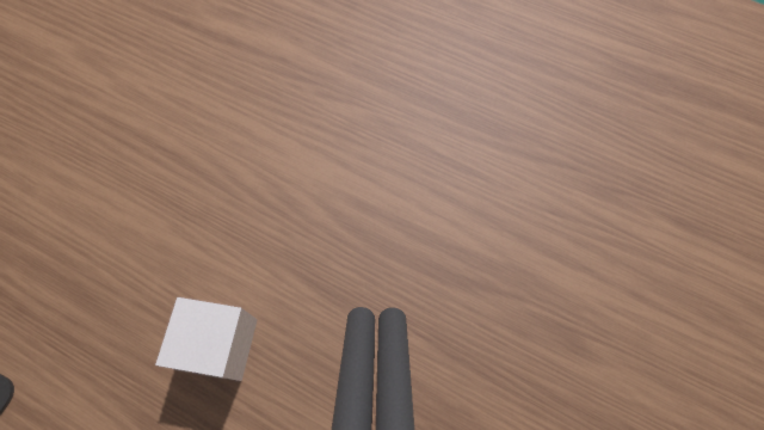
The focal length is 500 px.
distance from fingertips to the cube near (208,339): 137 millimetres
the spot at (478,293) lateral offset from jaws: right 55 millimetres
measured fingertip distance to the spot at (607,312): 192 millimetres
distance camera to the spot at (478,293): 284 millimetres
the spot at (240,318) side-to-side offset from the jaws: left 70 millimetres
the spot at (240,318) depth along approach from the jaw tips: 100 millimetres
